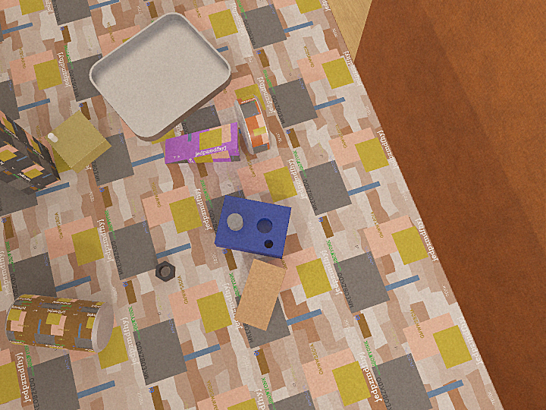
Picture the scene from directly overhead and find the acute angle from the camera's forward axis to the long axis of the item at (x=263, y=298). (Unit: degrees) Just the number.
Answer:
20
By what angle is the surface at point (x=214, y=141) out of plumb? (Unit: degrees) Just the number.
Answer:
65
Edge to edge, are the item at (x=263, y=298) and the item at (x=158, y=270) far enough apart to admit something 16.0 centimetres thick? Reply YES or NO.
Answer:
NO
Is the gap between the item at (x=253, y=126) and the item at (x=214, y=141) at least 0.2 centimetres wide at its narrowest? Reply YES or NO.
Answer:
YES
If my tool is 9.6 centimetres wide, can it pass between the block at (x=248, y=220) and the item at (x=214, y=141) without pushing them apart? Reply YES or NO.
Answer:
NO
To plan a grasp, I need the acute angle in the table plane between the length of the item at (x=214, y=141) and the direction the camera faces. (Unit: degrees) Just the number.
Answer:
89
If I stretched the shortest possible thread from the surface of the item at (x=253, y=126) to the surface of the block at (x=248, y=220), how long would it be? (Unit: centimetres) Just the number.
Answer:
6.8
